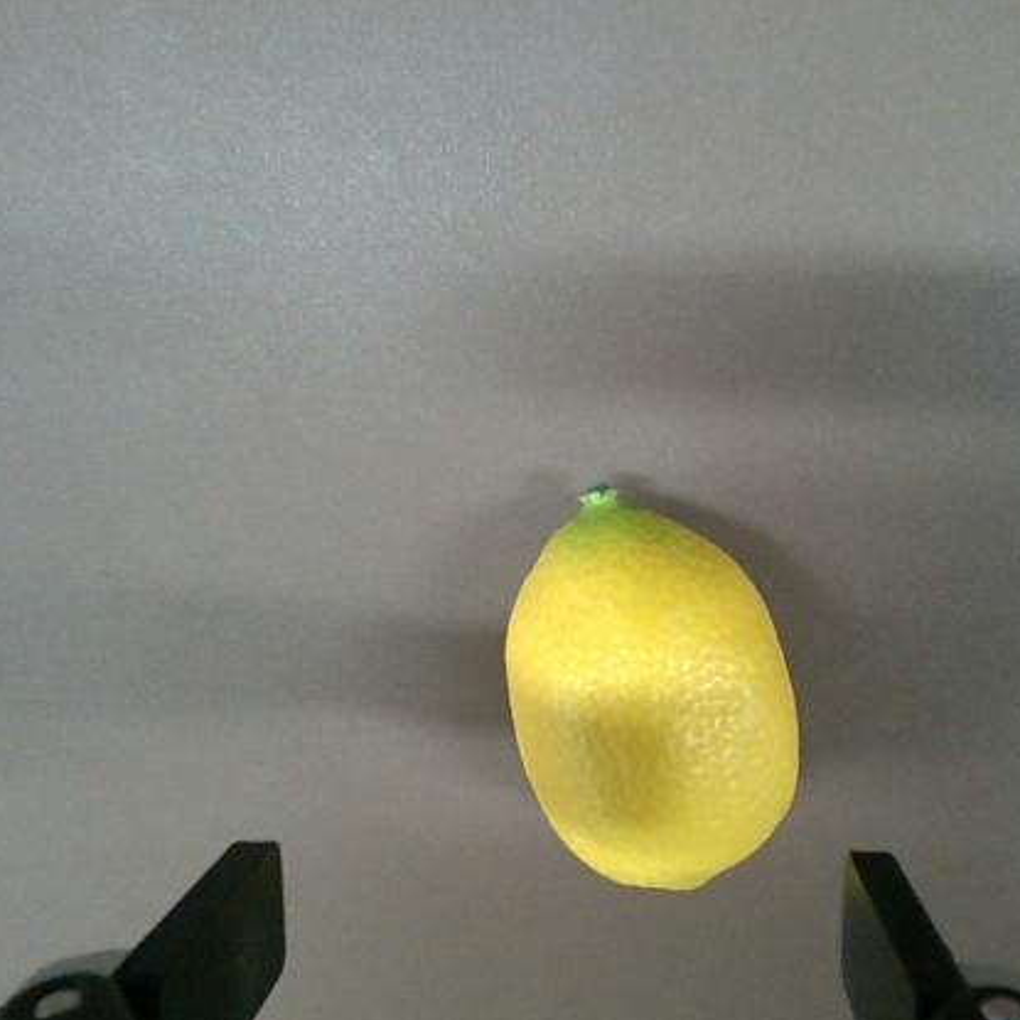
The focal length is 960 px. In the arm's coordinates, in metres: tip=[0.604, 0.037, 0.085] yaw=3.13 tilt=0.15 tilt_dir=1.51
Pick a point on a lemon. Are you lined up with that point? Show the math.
Lemon: at (652, 696)
Going straight down, the gripper lands at: (575, 797)
Offset right in the image ≈ 0.016 m
Offset up in the image ≈ 0.022 m
Image right, in the arm's axes = (cos(yaw), sin(yaw)) = (cos(3.13), sin(3.13)) = (-1.000, 0.012)
Image up, in the arm's axes = (-sin(yaw), cos(yaw)) = (-0.012, -1.000)
Move = offset right * image right + offset up * image up = 0.016 * (-1.000, 0.012) + 0.022 * (-0.012, -1.000) = (-0.016, -0.022) m
Target = tip + move = (0.604, 0.037) + (-0.016, -0.022) = (0.588, 0.015) m
Length of the move = sqrt((-0.016)^2 + (-0.022)^2) = 0.027 m
Lined up (within 0.02 m)? 0.027 >= 0.02, so no
